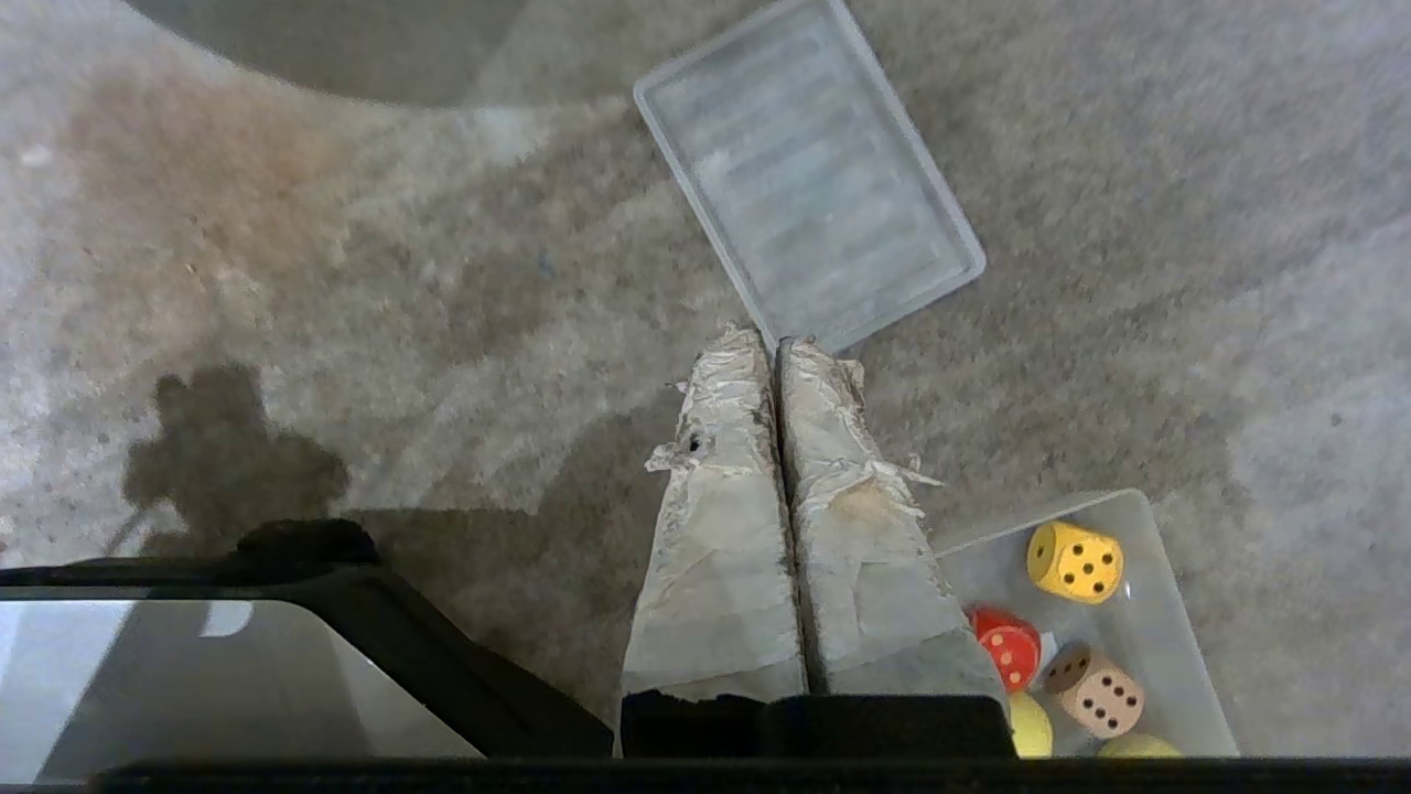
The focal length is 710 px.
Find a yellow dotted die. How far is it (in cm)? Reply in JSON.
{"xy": [1075, 560], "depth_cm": 51.4}
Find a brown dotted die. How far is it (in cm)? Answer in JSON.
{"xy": [1094, 689], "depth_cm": 51.1}
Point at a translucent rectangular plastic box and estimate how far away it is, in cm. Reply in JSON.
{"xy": [1167, 619], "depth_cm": 50.7}
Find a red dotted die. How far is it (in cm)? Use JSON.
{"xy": [1008, 644], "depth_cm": 51.5}
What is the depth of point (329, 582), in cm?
37.0
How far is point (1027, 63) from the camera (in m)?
0.57
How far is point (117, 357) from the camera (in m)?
0.61
